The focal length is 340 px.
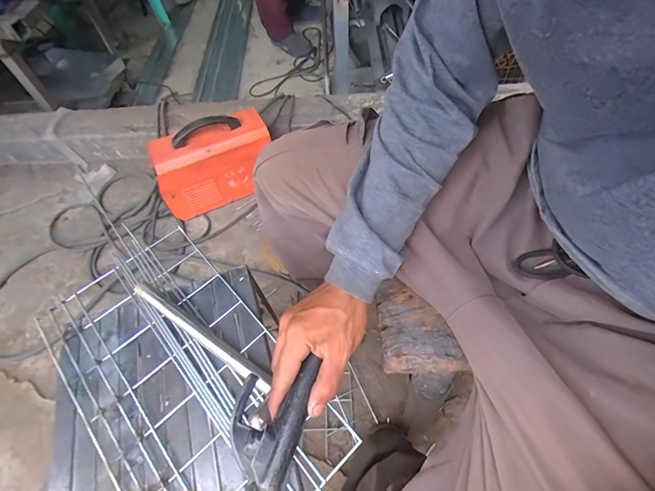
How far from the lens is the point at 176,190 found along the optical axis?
3.022ft

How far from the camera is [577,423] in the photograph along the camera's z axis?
255 mm

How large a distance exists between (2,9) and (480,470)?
1.73 metres

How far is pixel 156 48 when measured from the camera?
82.30 inches

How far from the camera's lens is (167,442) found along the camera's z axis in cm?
37.9

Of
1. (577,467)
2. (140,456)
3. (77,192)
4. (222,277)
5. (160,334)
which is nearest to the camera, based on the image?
(577,467)

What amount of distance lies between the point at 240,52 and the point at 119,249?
1.59m

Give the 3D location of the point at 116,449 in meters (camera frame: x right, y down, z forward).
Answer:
(-0.230, 0.222, 0.375)

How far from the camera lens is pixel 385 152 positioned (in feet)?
1.14

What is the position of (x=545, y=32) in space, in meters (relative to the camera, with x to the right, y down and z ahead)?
(0.135, -0.131, 0.213)

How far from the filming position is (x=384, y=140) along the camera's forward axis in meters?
0.35

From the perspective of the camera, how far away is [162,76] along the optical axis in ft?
6.66

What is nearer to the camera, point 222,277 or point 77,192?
point 222,277

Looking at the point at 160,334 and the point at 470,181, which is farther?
the point at 160,334

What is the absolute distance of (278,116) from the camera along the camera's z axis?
3.523ft

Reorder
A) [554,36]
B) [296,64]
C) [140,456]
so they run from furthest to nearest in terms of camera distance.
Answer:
[296,64]
[140,456]
[554,36]

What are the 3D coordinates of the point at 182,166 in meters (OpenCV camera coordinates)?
(-0.374, -0.203, 0.887)

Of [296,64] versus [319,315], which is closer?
[319,315]

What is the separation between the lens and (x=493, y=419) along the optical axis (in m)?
0.29

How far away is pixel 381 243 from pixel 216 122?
74.6cm

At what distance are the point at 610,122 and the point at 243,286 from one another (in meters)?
0.41

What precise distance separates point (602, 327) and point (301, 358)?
273 millimetres

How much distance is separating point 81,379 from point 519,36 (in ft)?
1.82
